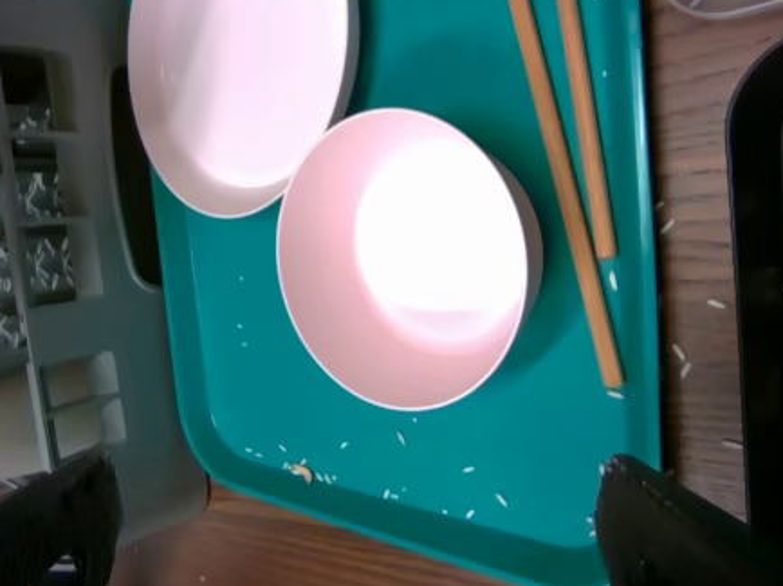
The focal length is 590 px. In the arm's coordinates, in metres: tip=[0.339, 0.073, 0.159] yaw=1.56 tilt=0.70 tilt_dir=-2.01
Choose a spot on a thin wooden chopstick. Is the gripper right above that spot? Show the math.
Thin wooden chopstick: pixel (607, 356)
Going straight down, the gripper lands at: (619, 310)
Error right in the image: about -0.003 m
Error up in the image: about -0.017 m
Image right, in the arm's axes = (cos(yaw), sin(yaw)) = (cos(1.56), sin(1.56)) = (0.011, 1.000)
Image up, in the arm's axes = (-sin(yaw), cos(yaw)) = (-1.000, 0.011)
Move = error right * image right + error up * image up = -0.003 * (0.011, 1.000) + (-0.017) * (-1.000, 0.011) = (0.017, -0.003) m
New position = tip + move = (0.339, 0.073) + (0.017, -0.003) = (0.356, 0.070) m
Distance to move = sqrt(0.017^2 + (-0.003)^2) = 0.017 m
Lined up (within 0.02 m)? 0.017 < 0.02, so yes
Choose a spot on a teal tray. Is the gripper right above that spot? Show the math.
Teal tray: pixel (538, 426)
Going straight down, the gripper lands at: (619, 310)
Error right in the image: about -0.029 m
Error up in the image: about -0.055 m
Image right, in the arm's axes = (cos(yaw), sin(yaw)) = (cos(1.56), sin(1.56)) = (0.011, 1.000)
Image up, in the arm's axes = (-sin(yaw), cos(yaw)) = (-1.000, 0.011)
Move = error right * image right + error up * image up = -0.029 * (0.011, 1.000) + (-0.055) * (-1.000, 0.011) = (0.055, -0.030) m
New position = tip + move = (0.339, 0.073) + (0.055, -0.030) = (0.394, 0.043) m
Distance to move = sqrt(0.055^2 + (-0.030)^2) = 0.063 m
Lined up (within 0.02 m)? 0.063 >= 0.02, so no
